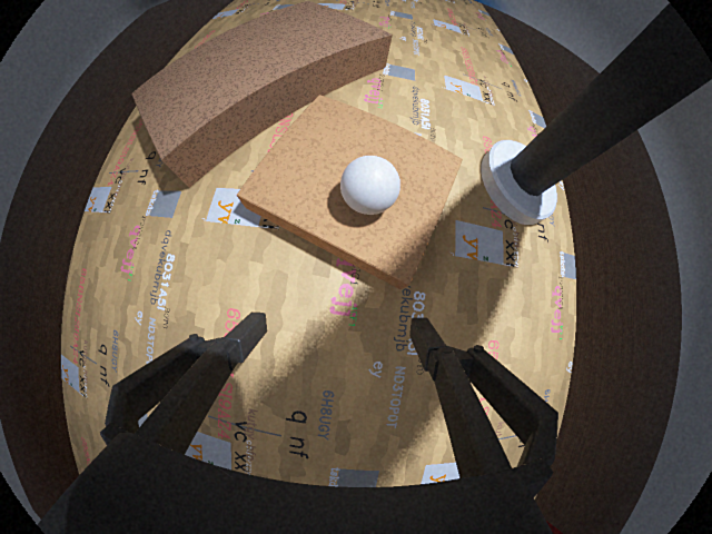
Say the depth of the ball at (369, 185).

137 millimetres

Where along the depth axis is the spot at pixel (417, 395), counting from the camera?

173 millimetres

In this image, is the box at (317, 199) over 200 millimetres away from the camera? Write 1 for yes and 0 for no.

0

Does the spot at pixel (506, 56) or the spot at pixel (177, 310) sit farther from the camera?

the spot at pixel (506, 56)

What's the length of the vector from the box at (317, 199) to the ball at (369, 185)?

48 millimetres

Find the distance between the spot at pixel (506, 56) and the spot at pixel (177, 310).

590 millimetres

